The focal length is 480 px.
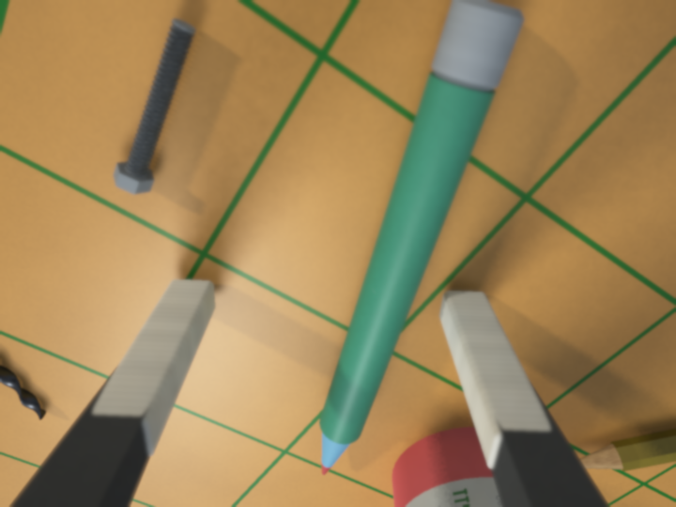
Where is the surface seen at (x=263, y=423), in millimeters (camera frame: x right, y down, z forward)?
(-20, 47, 130)

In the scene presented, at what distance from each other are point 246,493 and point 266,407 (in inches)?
1.57

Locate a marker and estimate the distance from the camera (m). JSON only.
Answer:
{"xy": [418, 207], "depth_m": 0.083}

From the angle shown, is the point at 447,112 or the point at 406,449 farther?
the point at 406,449

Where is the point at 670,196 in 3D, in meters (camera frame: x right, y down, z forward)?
(0.065, -0.011, 0.093)

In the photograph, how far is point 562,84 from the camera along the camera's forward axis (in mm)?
83

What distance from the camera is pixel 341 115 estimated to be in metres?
0.09

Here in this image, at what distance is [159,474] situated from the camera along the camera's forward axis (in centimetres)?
14.3

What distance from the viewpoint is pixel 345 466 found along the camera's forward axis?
13.9 centimetres

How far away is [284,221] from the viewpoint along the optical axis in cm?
9.8

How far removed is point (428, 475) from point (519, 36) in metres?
0.10

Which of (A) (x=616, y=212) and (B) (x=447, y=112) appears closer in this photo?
(B) (x=447, y=112)

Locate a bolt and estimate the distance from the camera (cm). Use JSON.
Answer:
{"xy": [156, 111], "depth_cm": 8.2}

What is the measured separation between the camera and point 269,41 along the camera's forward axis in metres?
0.08

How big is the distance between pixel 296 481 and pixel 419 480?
4.0 cm

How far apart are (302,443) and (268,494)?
0.03 metres

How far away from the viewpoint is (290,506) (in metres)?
0.15

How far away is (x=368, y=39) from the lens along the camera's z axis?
3.14 inches

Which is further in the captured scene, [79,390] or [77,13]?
[79,390]
